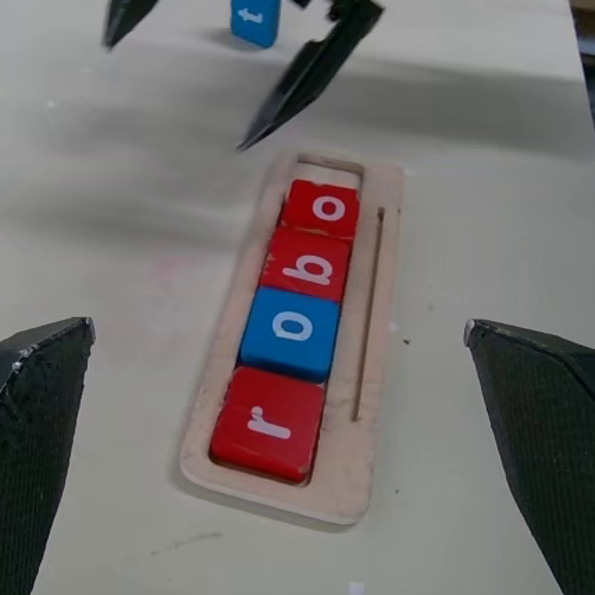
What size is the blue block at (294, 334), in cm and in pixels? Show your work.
True size ≈ 2.9 cm
Endpoints: (248, 323), (334, 344)
Size in the image = √((334 − 248)² + (344 − 323)²) = 89 px
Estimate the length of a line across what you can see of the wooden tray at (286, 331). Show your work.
True size ≈ 5.7 cm
Endpoints: (220, 321), (386, 348)
Size in the image = √((386 − 220)² + (348 − 321)²) = 168 px
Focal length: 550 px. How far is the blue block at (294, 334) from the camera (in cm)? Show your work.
Depth = focal length × true size / size in the image = 550 × 2.9 / 89 = 17.9 cm
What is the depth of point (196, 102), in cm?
26.8
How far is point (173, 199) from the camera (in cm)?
22.5
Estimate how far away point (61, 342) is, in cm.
8.4
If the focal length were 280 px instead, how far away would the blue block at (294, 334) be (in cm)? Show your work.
Depth = focal length × true size / size in the image = 280 × 2.9 / 89 = 9.1 cm
